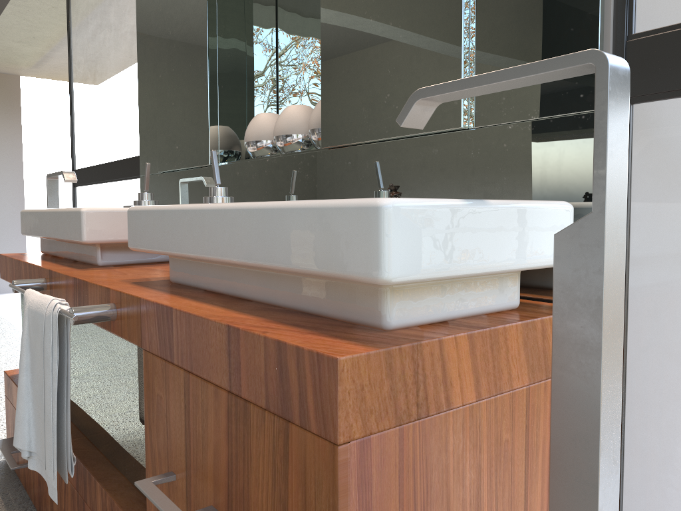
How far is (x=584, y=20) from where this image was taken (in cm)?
83

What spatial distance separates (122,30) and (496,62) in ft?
24.2

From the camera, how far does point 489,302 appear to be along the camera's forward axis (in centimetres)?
76

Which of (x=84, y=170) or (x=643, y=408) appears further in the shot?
(x=643, y=408)

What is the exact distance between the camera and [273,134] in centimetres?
153

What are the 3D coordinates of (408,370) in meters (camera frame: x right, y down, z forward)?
(0.07, 0.12, 0.60)

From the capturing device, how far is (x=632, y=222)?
15.0ft

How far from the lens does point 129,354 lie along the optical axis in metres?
1.15

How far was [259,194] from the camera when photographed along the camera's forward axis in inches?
60.7

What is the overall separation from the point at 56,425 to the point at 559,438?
2.88ft

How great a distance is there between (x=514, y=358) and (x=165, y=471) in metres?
0.54

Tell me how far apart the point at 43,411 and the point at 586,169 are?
3.40 feet

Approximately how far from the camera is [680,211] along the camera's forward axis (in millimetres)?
4692

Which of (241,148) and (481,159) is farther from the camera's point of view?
(241,148)

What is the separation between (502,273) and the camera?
0.78 m

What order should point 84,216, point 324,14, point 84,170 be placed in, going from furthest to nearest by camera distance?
1. point 84,170
2. point 84,216
3. point 324,14

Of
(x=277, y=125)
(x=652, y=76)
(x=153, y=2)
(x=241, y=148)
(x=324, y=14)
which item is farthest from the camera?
(x=153, y=2)

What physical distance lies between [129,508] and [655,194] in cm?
475

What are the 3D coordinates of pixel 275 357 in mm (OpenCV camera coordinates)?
(-69, 115, 631)

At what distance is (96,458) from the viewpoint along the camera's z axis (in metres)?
1.29

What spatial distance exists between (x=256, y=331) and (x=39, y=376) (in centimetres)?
69

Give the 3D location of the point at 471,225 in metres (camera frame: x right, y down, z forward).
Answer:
(0.15, -0.03, 0.66)

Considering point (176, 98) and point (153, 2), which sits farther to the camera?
point (153, 2)
